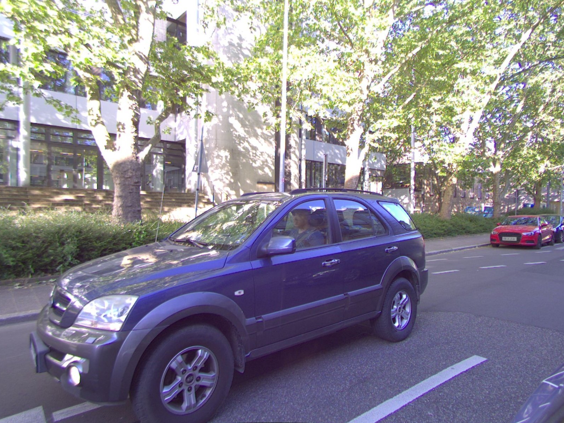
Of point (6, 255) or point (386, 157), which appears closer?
point (6, 255)

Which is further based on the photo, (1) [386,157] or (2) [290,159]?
(1) [386,157]

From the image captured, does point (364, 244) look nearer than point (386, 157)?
Yes

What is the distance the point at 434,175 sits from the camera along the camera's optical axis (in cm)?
4259

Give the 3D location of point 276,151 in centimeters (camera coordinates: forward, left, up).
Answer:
(2117, 37, 350)

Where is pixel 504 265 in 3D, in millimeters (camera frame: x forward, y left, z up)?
(9662, -6025, -1419)

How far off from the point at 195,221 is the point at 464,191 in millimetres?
61376

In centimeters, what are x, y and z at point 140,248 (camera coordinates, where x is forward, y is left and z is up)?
(317, 130, -33)

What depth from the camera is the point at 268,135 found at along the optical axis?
20683 millimetres

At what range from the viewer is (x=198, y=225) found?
12.2 ft

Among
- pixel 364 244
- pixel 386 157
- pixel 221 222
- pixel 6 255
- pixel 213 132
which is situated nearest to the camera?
pixel 221 222

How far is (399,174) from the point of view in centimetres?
4132

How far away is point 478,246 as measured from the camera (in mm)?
15841

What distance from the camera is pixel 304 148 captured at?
2403cm

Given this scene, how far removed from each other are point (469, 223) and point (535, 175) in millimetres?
18218

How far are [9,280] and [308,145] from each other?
25.4 meters

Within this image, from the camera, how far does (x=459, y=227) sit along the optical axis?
1921cm

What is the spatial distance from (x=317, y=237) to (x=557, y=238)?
18189 millimetres

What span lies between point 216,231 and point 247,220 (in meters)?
0.41

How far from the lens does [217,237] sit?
313cm

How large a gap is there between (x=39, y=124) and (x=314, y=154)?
1991 centimetres

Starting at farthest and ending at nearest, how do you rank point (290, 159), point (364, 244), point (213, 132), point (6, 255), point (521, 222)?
point (290, 159) → point (213, 132) → point (521, 222) → point (6, 255) → point (364, 244)

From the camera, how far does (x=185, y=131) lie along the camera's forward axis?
2083cm
